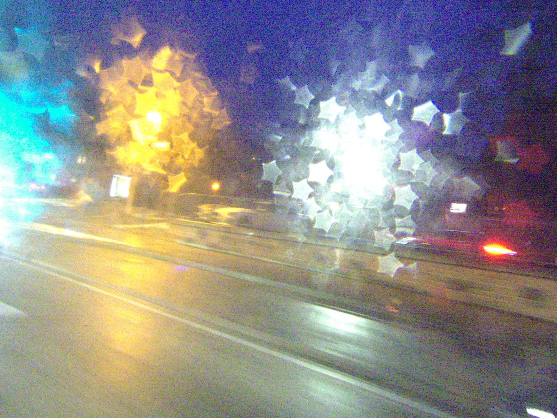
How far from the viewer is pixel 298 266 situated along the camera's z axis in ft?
34.7

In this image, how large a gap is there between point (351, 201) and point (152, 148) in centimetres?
4175

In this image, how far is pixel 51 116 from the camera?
12.6 m

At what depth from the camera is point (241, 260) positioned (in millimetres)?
11259

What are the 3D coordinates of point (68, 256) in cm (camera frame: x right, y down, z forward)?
(-501, 108, 816)

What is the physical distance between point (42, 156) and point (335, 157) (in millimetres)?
10798

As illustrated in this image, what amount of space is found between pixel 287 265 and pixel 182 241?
452 centimetres

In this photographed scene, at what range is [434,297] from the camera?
28.1 ft

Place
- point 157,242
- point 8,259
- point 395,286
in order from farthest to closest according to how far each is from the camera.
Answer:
point 157,242 > point 395,286 > point 8,259

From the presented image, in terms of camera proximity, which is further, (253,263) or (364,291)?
(253,263)

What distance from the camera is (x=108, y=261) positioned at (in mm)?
8295

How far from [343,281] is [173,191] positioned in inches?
489

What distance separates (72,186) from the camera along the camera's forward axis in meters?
53.3

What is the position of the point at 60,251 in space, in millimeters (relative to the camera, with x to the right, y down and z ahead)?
(-5569, 1038, 8736)

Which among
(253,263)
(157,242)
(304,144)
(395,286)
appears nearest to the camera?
(395,286)

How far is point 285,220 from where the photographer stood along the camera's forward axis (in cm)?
1521

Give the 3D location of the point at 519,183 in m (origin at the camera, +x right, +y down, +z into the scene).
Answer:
(14.90, -1.49, 21.28)

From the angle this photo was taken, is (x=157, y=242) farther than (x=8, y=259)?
Yes

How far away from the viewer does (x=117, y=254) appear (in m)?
9.58

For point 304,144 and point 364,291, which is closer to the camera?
point 364,291

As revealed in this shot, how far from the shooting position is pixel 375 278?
9.39 metres

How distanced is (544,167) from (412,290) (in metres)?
19.3

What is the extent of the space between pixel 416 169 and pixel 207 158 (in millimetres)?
36195
